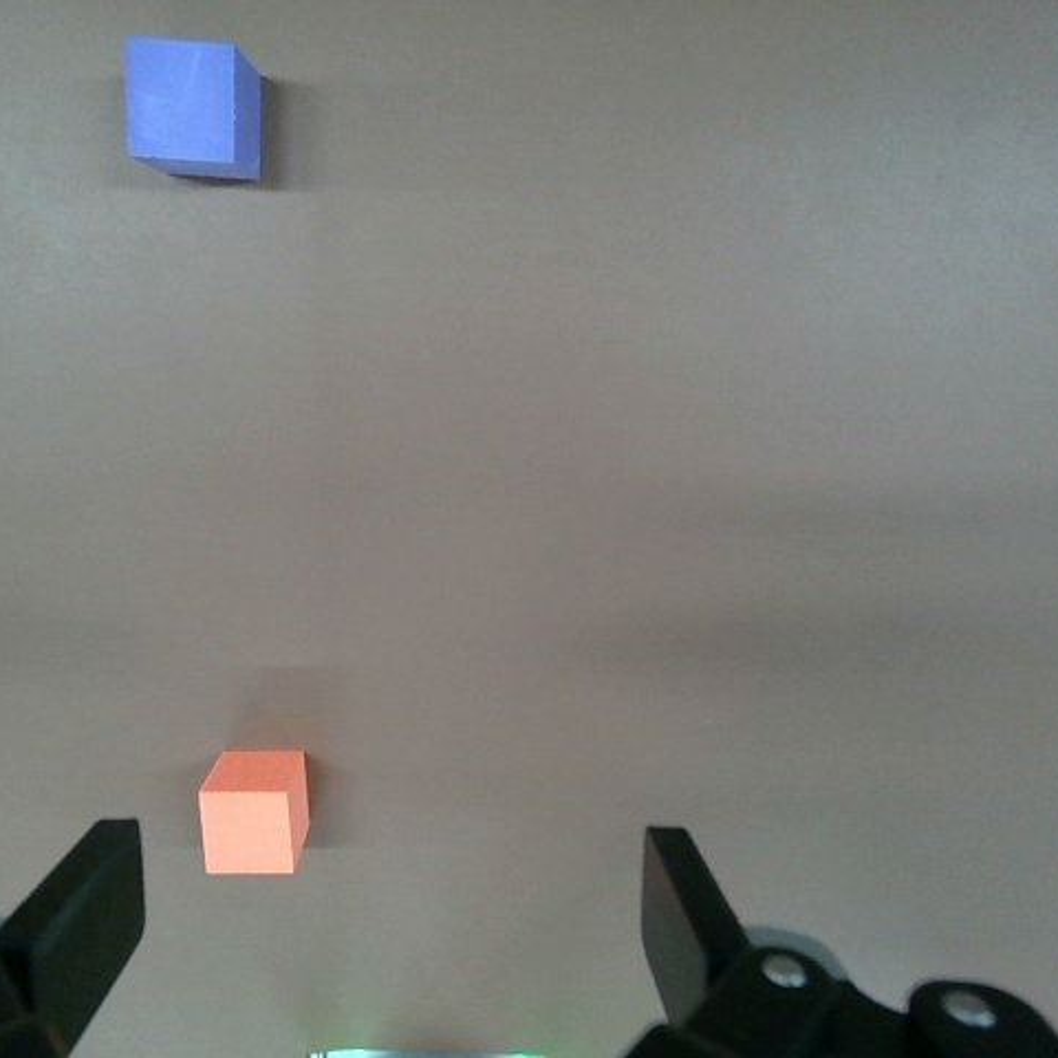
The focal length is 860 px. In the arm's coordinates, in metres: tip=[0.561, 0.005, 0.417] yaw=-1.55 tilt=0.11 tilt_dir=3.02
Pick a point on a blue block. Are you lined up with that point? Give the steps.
Blue block: pixel (195, 89)
Where the gripper would land: (443, 485)
Error right in the picture ≈ -0.129 m
Error up in the picture ≈ 0.229 m
Picture right, in the arm's axes = (cos(yaw), sin(yaw)) = (cos(-1.55), sin(-1.55)) = (0.021, -1.000)
Picture up, in the arm's axes = (-sin(yaw), cos(yaw)) = (1.000, 0.021)
Move = error right · picture right + error up · picture up = -0.129 · (0.021, -1.000) + 0.229 · (1.000, 0.021) = (0.226, 0.134) m
Goal = tip + move = (0.561, 0.005) + (0.226, 0.134) = (0.787, 0.139) m
Length of the move = √(0.226² + 0.134²) = 0.263 m
Lined up (within 0.02 m)? 0.263 ≥ 0.02, so no
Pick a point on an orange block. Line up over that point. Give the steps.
Orange block: pixel (254, 799)
Where the gripper would land: (443, 485)
Error right in the picture ≈ -0.129 m
Error up in the picture ≈ -0.202 m
Picture right, in the arm's axes = (cos(yaw), sin(yaw)) = (cos(-1.55), sin(-1.55)) = (0.021, -1.000)
Picture up, in the arm's axes = (-sin(yaw), cos(yaw)) = (1.000, 0.021)
Move = error right · picture right + error up · picture up = -0.129 · (0.021, -1.000) + (-0.202) · (1.000, 0.021) = (-0.205, 0.125) m
Goal = tip + move = (0.561, 0.005) + (-0.205, 0.125) = (0.356, 0.130) m
Length of the move = √((-0.205)² + 0.125²) = 0.240 m
Lined up before the move (within 0.02 m)? 0.240 ≥ 0.02, so no
